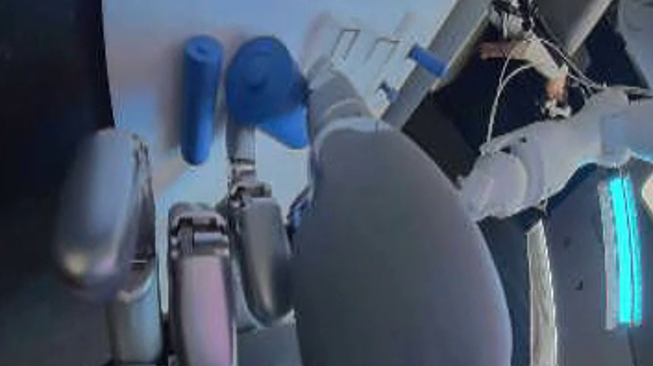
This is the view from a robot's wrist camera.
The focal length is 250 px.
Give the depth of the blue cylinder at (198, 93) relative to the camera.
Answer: Around 8.5 cm.
